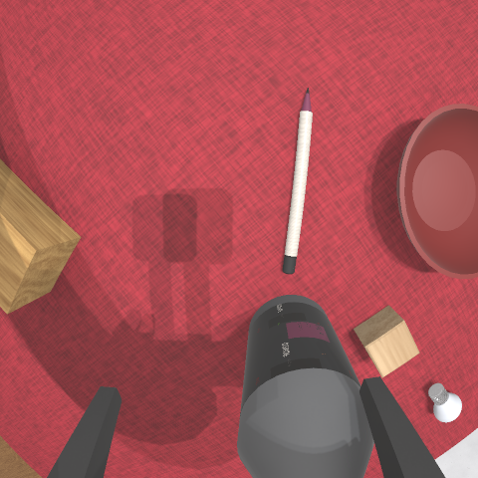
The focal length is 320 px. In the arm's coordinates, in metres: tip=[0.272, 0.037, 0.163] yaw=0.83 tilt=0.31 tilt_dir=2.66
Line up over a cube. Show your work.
Cube: at (386, 341)
Spot straight below the gripper: (251, 293)
Offset right in the picture ≈ 0.087 m
Offset up in the picture ≈ -0.026 m
Picture right, in the arm's axes = (cos(yaw), sin(yaw)) = (cos(0.83), sin(0.83)) = (0.675, 0.738)
Picture up, in the arm's axes = (-sin(yaw), cos(yaw)) = (-0.738, 0.675)
Move = offset right * picture right + offset up * picture up = 0.087 * (0.675, 0.738) + (-0.026) * (-0.738, 0.675) = (0.078, 0.047) m
Target = tip + move = (0.272, 0.037) + (0.078, 0.047) = (0.350, 0.084) m
Length of the move = sqrt(0.078^2 + 0.047^2) = 0.091 m
Lined up before moving (within 0.02 m)? 0.091 >= 0.02, so no
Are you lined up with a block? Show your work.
Block: at (0, 229)
Spot straight below the gripper: (251, 293)
Offset right in the picture ≈ -0.149 m
Offset up in the picture ≈ 0.056 m
Picture right, in the arm's axes = (cos(yaw), sin(yaw)) = (cos(0.83), sin(0.83)) = (0.675, 0.738)
Picture up, in the arm's axes = (-sin(yaw), cos(yaw)) = (-0.738, 0.675)
Move = offset right * picture right + offset up * picture up = -0.149 * (0.675, 0.738) + 0.056 * (-0.738, 0.675) = (-0.142, -0.072) m
Target = tip + move = (0.272, 0.037) + (-0.142, -0.072) = (0.130, -0.035) m
Length of the move = sqrt((-0.142)^2 + (-0.072)^2) = 0.159 m
Lined up (within 0.02 m)? 0.159 >= 0.02, so no
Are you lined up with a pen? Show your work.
Pen: at (299, 186)
Spot straight below the gripper: (251, 293)
Offset right in the picture ≈ 0.033 m
Offset up in the picture ≈ 0.069 m
Picture right, in the arm's axes = (cos(yaw), sin(yaw)) = (cos(0.83), sin(0.83)) = (0.675, 0.738)
Picture up, in the arm's axes = (-sin(yaw), cos(yaw)) = (-0.738, 0.675)
Move = offset right * picture right + offset up * picture up = 0.033 * (0.675, 0.738) + 0.069 * (-0.738, 0.675) = (-0.029, 0.071) m
Target = tip + move = (0.272, 0.037) + (-0.029, 0.071) = (0.243, 0.108) m
Length of the move = sqrt((-0.029)^2 + 0.071^2) = 0.077 m
Lined up (within 0.02 m)? 0.077 >= 0.02, so no
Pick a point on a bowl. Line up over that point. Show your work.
Bowl: at (462, 191)
Spot straight below the gripper: (251, 293)
Offset right in the picture ≈ 0.154 m
Offset up in the picture ≈ 0.067 m
Picture right, in the arm's axes = (cos(yaw), sin(yaw)) = (cos(0.83), sin(0.83)) = (0.675, 0.738)
Picture up, in the arm's axes = (-sin(yaw), cos(yaw)) = (-0.738, 0.675)
Move = offset right * picture right + offset up * picture up = 0.154 * (0.675, 0.738) + 0.067 * (-0.738, 0.675) = (0.055, 0.159) m
Target = tip + move = (0.272, 0.037) + (0.055, 0.159) = (0.327, 0.196) m
Length of the move = sqrt(0.055^2 + 0.159^2) = 0.168 m
Lined up before moving (within 0.02 m)? 0.168 >= 0.02, so no
